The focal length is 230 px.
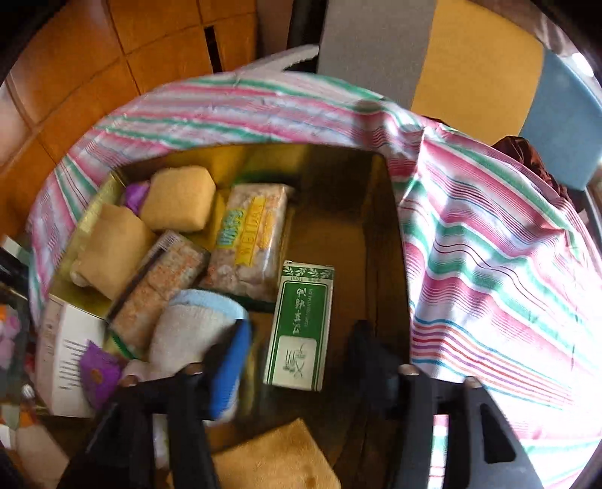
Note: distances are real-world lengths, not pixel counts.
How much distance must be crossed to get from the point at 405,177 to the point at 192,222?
0.601 feet

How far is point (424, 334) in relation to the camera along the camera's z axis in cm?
13.8

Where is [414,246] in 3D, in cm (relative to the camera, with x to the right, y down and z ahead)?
(8.3, -1.2, 15.4)

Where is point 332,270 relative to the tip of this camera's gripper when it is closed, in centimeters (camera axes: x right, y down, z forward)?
(1.8, -3.2, 0.3)

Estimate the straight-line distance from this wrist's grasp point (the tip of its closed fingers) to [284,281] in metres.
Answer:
0.028

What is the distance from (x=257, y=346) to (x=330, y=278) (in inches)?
2.54

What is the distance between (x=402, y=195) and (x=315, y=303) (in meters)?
0.120

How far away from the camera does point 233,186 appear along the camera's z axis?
185 mm

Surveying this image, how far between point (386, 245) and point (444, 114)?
0.739 meters

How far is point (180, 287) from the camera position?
0.489ft

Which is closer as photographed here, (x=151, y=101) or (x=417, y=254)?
(x=417, y=254)

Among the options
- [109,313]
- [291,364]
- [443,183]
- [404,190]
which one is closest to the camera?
[291,364]

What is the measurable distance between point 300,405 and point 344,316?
0.066 meters

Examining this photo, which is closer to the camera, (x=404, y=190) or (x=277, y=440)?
(x=277, y=440)

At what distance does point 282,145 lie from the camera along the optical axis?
0.158m

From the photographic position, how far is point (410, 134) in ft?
0.731

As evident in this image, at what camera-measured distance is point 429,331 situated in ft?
0.449

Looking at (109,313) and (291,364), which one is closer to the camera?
(291,364)

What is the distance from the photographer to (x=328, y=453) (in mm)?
110

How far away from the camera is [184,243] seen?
0.533 feet

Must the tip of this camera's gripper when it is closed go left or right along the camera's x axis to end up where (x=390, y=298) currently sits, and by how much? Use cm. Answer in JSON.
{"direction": "right", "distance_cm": 5.1}

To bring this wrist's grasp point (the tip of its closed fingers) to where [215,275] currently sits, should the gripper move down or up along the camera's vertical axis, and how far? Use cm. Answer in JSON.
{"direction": "up", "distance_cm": 2.8}

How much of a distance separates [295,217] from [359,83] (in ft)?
2.503

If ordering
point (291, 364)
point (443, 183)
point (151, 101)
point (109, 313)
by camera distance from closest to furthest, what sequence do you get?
point (291, 364), point (109, 313), point (443, 183), point (151, 101)

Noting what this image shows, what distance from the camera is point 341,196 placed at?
0.617ft

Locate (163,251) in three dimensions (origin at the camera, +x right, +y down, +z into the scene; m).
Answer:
(-0.105, -0.009, 0.158)

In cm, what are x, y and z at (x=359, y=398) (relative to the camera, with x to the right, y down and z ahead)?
(3.9, 8.7, 12.6)
